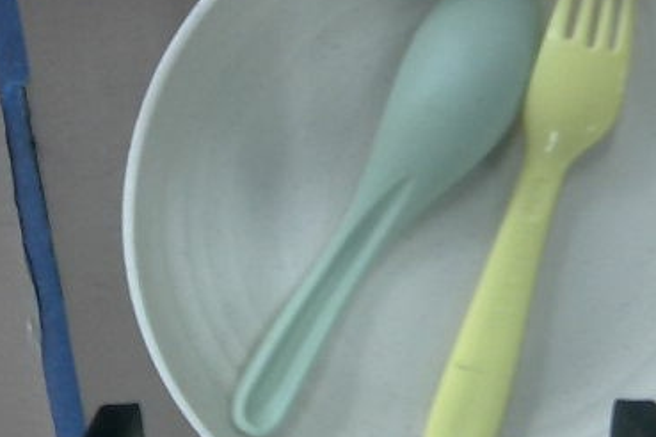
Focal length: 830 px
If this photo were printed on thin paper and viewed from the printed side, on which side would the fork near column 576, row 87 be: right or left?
right
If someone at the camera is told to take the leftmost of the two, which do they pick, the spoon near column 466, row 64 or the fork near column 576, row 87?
the spoon
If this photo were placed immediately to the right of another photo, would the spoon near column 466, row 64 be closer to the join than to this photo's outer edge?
no
